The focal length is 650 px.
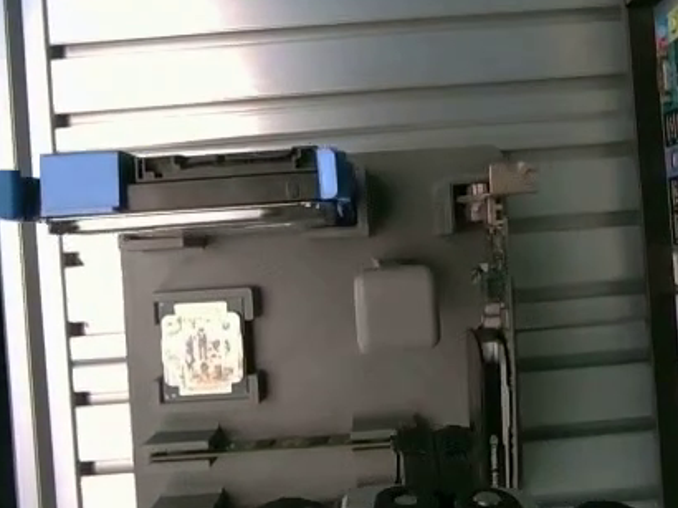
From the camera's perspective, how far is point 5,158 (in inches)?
15.09

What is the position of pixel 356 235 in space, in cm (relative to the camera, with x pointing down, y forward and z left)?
(-1.0, 36.4, -1.0)

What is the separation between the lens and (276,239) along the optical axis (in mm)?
367

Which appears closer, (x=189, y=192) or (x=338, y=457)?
(x=189, y=192)

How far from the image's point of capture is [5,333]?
388 mm

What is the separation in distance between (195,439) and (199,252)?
0.10 metres

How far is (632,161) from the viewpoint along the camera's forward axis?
14.16 inches

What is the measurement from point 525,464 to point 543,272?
0.11 m

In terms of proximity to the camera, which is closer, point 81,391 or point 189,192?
point 189,192

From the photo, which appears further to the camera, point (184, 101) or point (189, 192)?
point (184, 101)

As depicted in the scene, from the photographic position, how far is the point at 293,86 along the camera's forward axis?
0.37 meters

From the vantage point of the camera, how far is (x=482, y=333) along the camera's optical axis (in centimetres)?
30.3

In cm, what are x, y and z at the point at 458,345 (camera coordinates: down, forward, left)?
(5.0, 36.1, -6.7)

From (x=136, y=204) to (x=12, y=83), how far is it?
8.45 inches

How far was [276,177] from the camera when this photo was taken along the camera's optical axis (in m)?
0.22

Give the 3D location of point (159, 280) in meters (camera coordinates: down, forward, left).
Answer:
(0.014, 0.372, 0.099)

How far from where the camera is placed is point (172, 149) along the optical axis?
379 millimetres

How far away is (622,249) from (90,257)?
0.30 meters

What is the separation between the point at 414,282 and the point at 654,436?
22.5 centimetres

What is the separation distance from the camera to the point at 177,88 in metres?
0.38

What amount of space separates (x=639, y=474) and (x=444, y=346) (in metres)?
0.14
